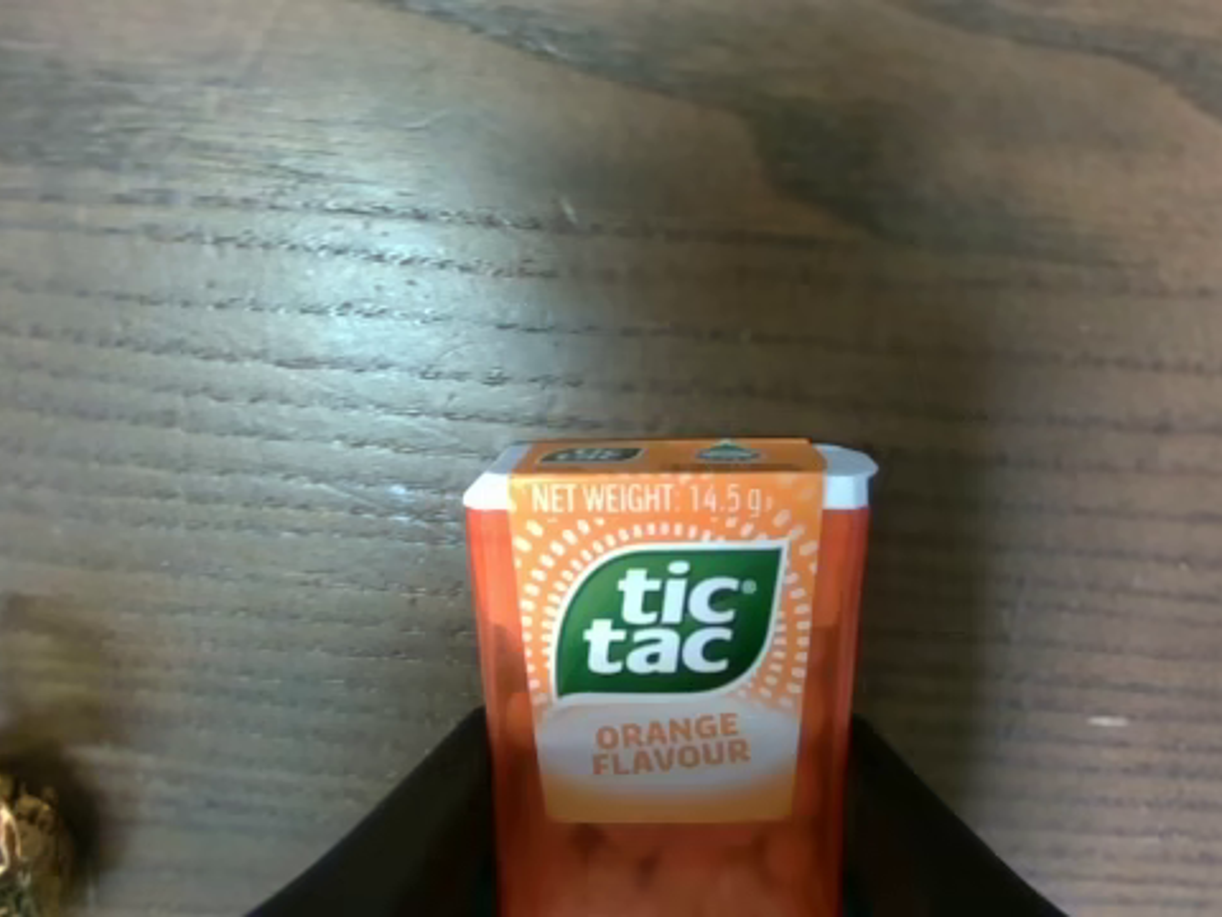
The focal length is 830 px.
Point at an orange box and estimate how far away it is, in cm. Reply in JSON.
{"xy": [665, 548], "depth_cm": 7.1}
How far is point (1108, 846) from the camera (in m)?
0.098
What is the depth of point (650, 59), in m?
0.078
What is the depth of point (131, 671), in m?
0.088
